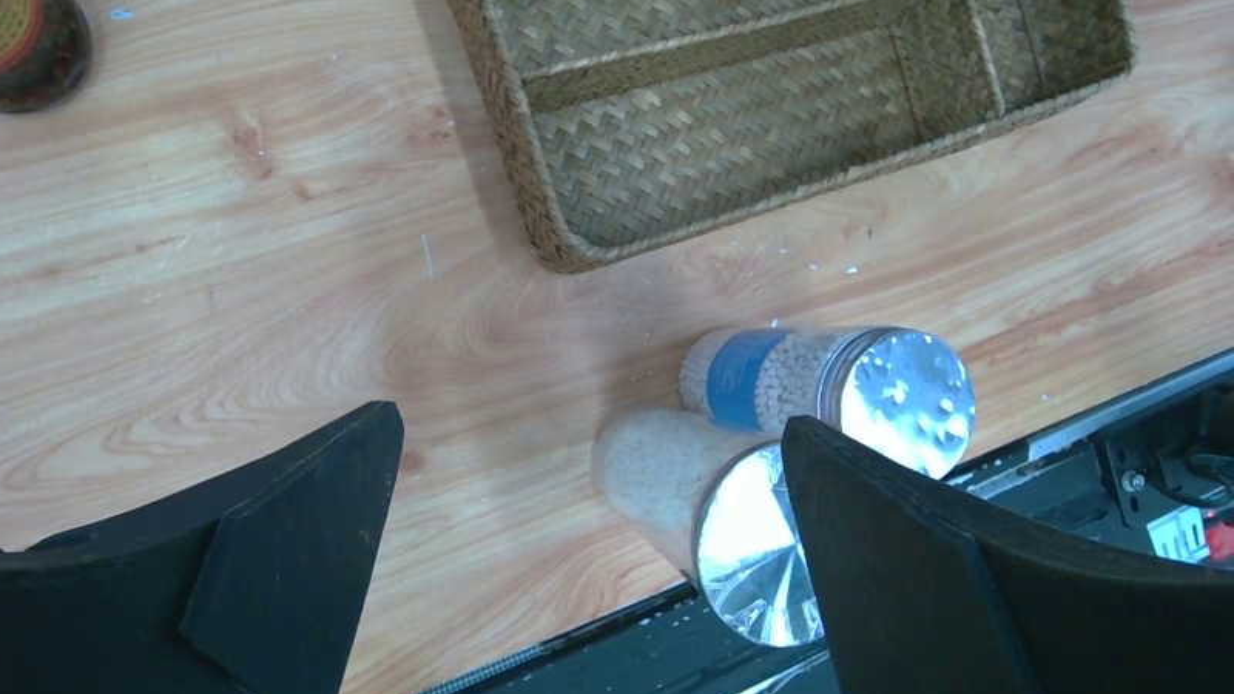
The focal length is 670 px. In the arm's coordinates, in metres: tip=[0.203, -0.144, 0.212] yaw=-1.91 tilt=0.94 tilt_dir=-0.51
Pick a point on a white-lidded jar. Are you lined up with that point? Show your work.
White-lidded jar: at (876, 378)
Spot straight below the gripper: (501, 392)
Gap right in the image ≈ 0.114 m
Gap up in the image ≈ 0.011 m
Image right, in the arm's axes = (cos(yaw), sin(yaw)) = (cos(-1.91), sin(-1.91)) = (-0.333, -0.943)
Image up, in the arm's axes = (-sin(yaw), cos(yaw)) = (0.943, -0.333)
Move = gap right · image right + gap up · image up = 0.114 · (-0.333, -0.943) + 0.011 · (0.943, -0.333) = (-0.028, -0.111) m
Target = tip + move = (0.203, -0.144) + (-0.028, -0.111) = (0.175, -0.255) m
Distance to move = √((-0.028)² + (-0.111)²) = 0.114 m
Lined up (within 0.02 m)? 0.114 ≥ 0.02, so no
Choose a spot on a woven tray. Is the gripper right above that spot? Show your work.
Woven tray: at (708, 90)
Spot straight below the gripper: (501, 392)
Gap right in the image ≈ 0.110 m
Gap up in the image ≈ 0.170 m
Image right, in the arm's axes = (cos(yaw), sin(yaw)) = (cos(-1.91), sin(-1.91)) = (-0.333, -0.943)
Image up, in the arm's axes = (-sin(yaw), cos(yaw)) = (0.943, -0.333)
Move = gap right · image right + gap up · image up = 0.110 · (-0.333, -0.943) + 0.170 · (0.943, -0.333) = (0.124, -0.160) m
Target = tip + move = (0.203, -0.144) + (0.124, -0.160) = (0.327, -0.304) m
Distance to move = √(0.124² + (-0.160)²) = 0.202 m
Lined up (within 0.02 m)? 0.202 ≥ 0.02, so no
